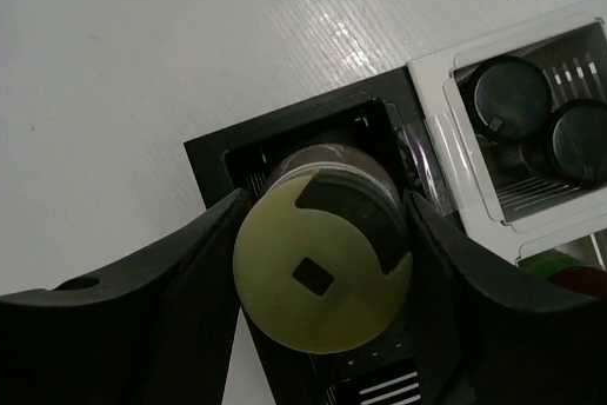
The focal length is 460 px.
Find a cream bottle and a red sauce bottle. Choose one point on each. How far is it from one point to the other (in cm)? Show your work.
Cream bottle: pixel (324, 271), depth ≈ 11.5 cm
Red sauce bottle: pixel (564, 273), depth ≈ 22.9 cm
Difference in the image plane ≈ 11.8 cm
Depth difference = 22.9 − 11.5 = 11.4 cm
Distance = √(difference in the image plane² + depth difference²) = √(11.8² + 11.4²) = 16.4 cm
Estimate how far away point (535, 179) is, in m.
0.24
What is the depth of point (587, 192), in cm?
21.4
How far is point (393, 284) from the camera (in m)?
0.12
